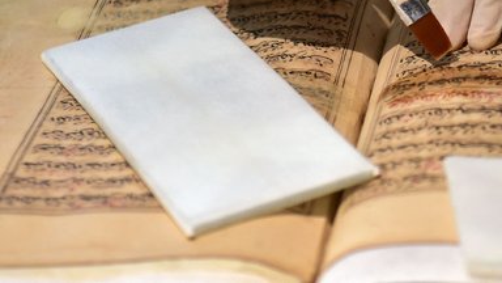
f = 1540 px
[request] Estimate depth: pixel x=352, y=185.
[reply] 633 mm
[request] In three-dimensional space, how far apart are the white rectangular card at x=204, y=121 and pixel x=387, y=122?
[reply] 79 mm
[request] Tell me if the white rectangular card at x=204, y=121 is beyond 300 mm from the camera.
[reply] yes
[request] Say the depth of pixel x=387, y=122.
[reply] 672 mm
